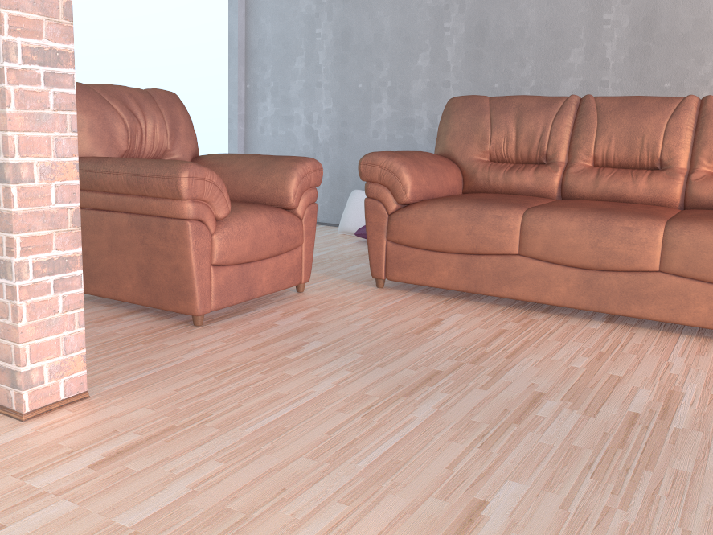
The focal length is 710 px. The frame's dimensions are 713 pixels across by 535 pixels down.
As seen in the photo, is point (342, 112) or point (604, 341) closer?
point (604, 341)

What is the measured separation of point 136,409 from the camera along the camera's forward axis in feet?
6.29

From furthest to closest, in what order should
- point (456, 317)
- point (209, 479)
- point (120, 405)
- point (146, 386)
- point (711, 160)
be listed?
point (711, 160), point (456, 317), point (146, 386), point (120, 405), point (209, 479)

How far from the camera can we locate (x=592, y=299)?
9.65 ft

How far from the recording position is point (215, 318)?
111 inches

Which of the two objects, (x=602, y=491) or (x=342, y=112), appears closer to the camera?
(x=602, y=491)

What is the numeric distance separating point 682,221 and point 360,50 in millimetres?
3091

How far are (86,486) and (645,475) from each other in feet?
4.08

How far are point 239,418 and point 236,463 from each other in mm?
256

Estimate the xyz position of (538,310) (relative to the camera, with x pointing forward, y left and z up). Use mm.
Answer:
(3136, -799, -190)

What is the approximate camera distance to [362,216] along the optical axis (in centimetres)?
506

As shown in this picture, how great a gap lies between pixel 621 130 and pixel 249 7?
11.1 feet

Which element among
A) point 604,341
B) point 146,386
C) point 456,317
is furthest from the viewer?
point 456,317

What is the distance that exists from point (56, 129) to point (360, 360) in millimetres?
1175

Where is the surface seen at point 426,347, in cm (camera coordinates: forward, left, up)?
(255, -25, -29)

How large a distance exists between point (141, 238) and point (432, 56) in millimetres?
2970

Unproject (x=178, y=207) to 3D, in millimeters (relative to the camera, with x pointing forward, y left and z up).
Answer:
(2553, 642, 217)

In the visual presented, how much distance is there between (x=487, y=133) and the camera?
3777 mm

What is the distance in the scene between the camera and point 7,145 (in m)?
1.68

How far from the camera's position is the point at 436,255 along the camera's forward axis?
3268 millimetres

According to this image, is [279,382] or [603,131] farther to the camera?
[603,131]

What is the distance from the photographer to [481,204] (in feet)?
10.4

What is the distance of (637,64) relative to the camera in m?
4.32
